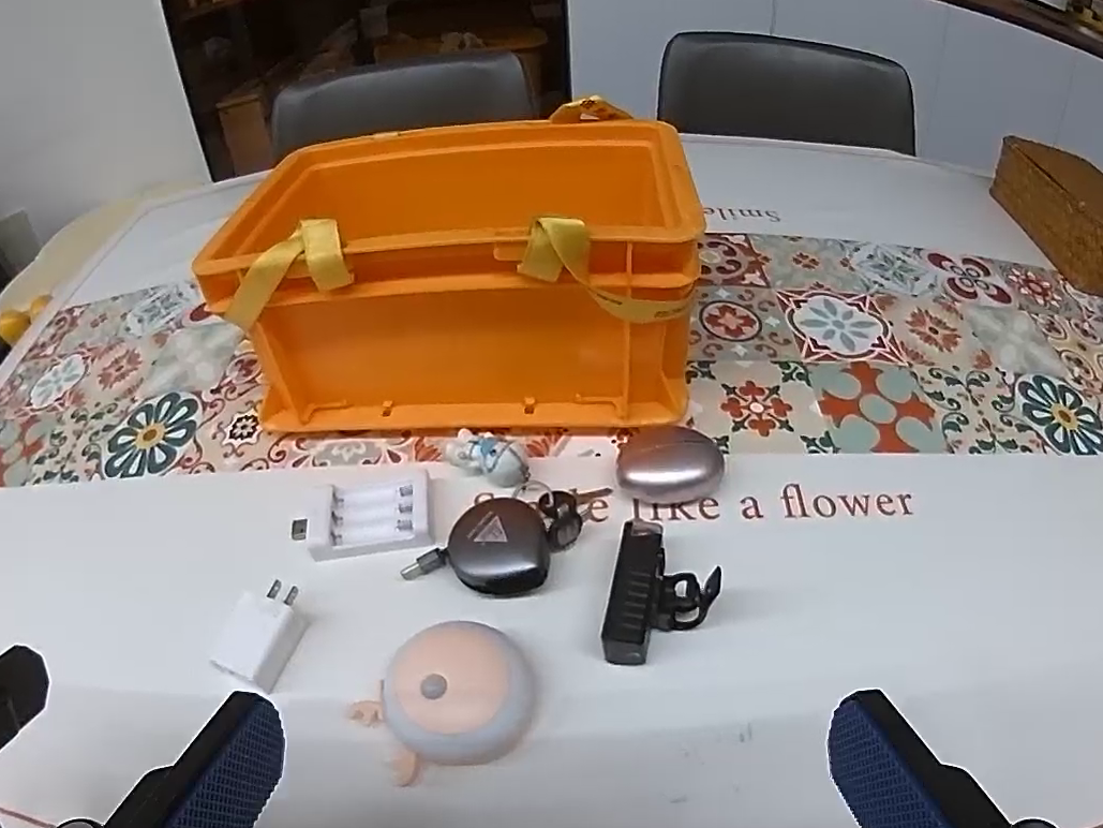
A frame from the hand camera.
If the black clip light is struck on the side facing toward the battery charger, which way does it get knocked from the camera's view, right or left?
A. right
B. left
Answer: A.
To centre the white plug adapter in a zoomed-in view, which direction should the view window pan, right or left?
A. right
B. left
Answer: B.
